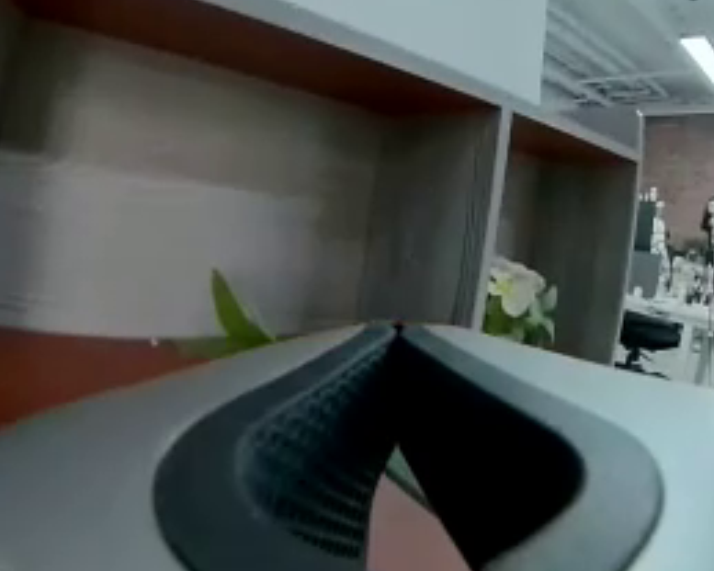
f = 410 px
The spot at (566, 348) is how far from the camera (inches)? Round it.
19
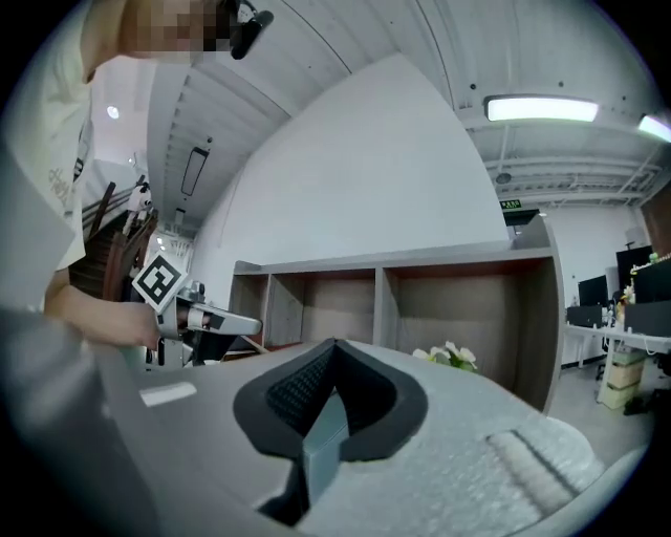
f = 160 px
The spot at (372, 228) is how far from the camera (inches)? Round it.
17
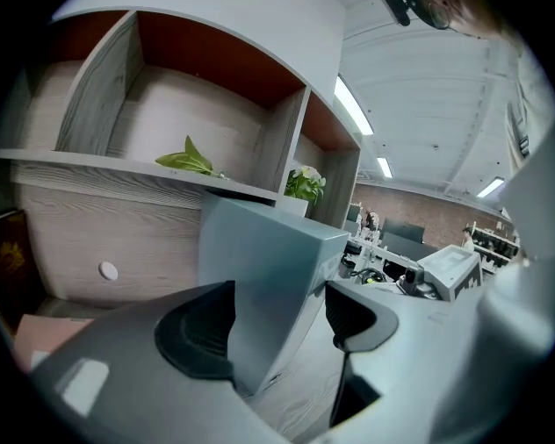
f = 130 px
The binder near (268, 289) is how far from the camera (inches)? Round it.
4
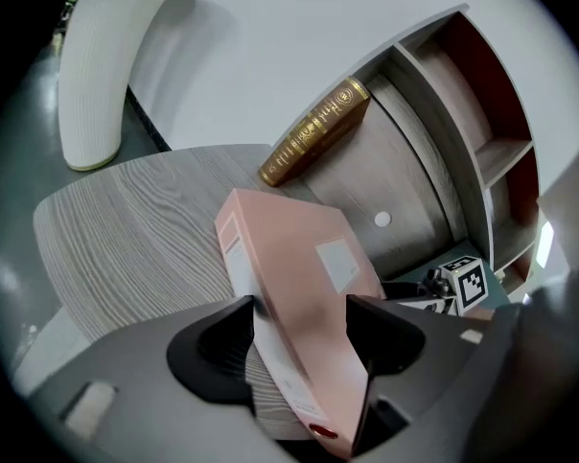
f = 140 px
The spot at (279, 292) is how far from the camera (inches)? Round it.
4
